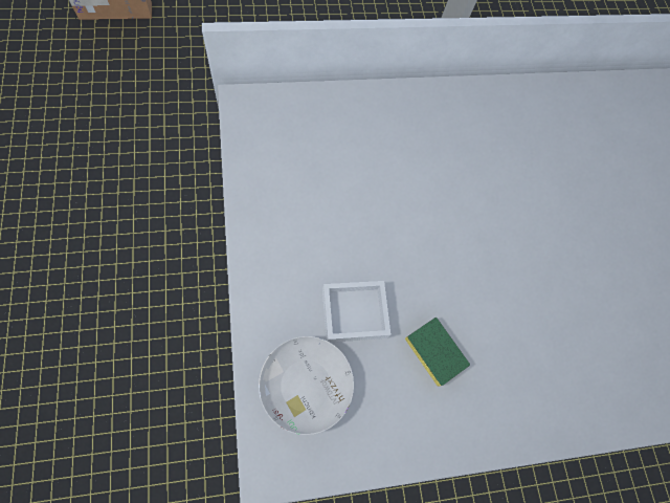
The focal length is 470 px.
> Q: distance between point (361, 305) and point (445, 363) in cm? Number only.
16.9
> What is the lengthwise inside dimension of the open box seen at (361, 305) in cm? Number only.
8.8
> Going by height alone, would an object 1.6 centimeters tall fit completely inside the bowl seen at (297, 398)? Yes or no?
yes
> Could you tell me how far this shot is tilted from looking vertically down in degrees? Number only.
21
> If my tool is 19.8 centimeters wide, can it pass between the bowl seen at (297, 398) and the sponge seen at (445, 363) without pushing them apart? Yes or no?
no
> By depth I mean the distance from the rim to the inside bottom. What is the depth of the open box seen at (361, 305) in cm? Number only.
2.8
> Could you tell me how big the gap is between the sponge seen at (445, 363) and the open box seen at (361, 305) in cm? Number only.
3.2
